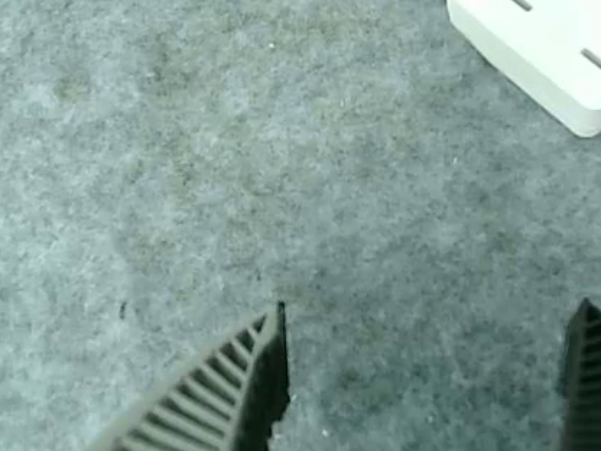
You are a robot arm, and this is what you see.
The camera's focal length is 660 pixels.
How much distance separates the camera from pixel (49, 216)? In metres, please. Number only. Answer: 0.148
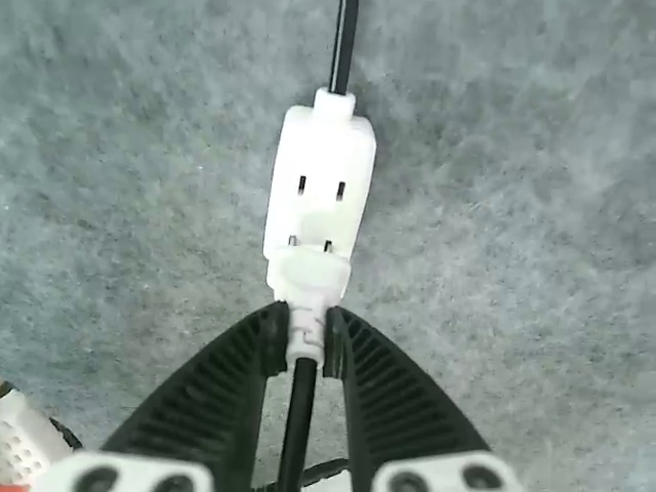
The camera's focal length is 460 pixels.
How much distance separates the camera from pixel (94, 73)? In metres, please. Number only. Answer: 0.147
